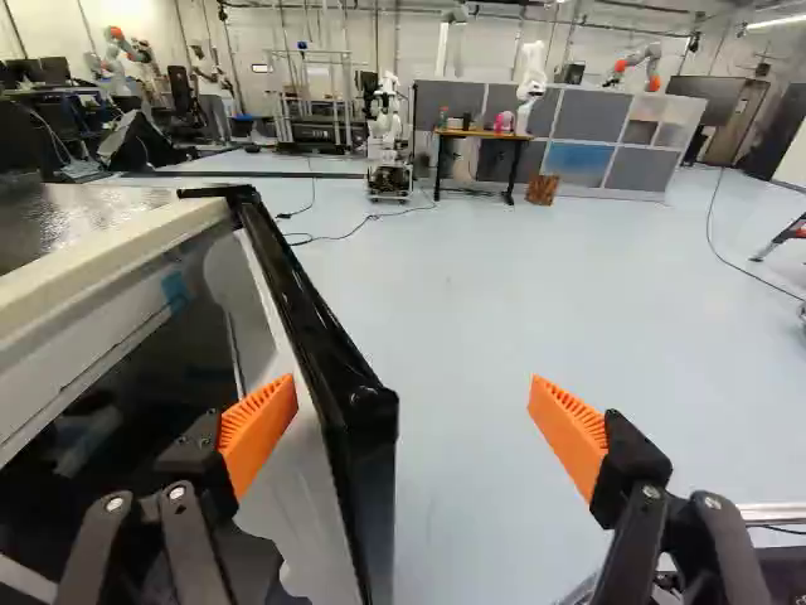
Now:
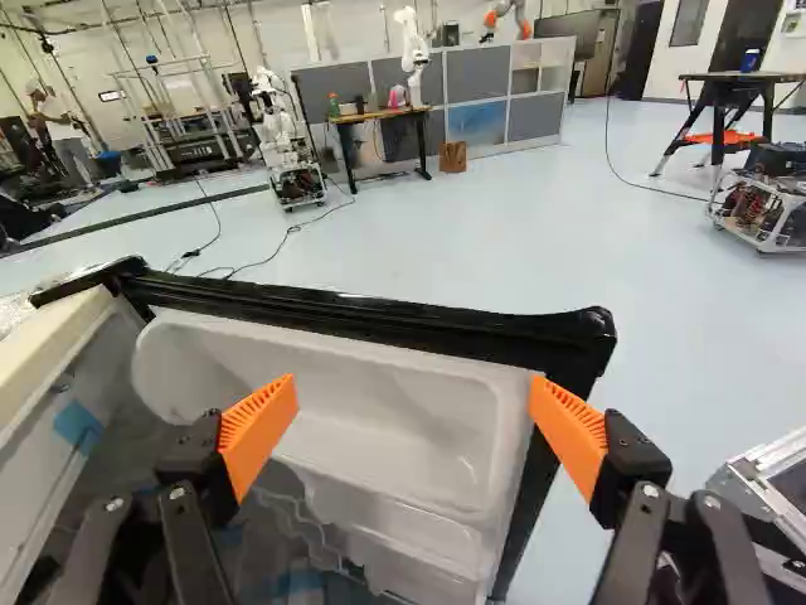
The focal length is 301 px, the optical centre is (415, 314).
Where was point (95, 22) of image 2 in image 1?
[266, 3]
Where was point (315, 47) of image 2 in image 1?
[442, 62]
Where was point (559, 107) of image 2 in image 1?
[670, 166]
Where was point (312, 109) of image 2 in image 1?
[422, 116]
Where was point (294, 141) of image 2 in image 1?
[397, 142]
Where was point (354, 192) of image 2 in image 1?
[436, 199]
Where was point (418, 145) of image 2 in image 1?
[510, 171]
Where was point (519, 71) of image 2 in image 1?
[636, 121]
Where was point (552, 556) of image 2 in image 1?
[501, 573]
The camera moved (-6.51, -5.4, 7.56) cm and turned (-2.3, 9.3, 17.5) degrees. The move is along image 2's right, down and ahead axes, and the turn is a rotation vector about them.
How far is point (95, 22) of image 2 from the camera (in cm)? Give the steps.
Match in image 1: (266, 3)
Lens distortion: too large to triangulate
Depth by eye ~ 483.8 cm
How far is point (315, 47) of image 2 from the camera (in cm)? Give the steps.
Match in image 1: (442, 62)
Lens distortion: small
Corrected for the turn = (442, 62) rotated by (2.3, -9.3, -17.5) degrees = (310, 47)
Disparity in x = 310 - 315 = -5 px, too small to triangulate
Depth by eye ~ 359.0 cm
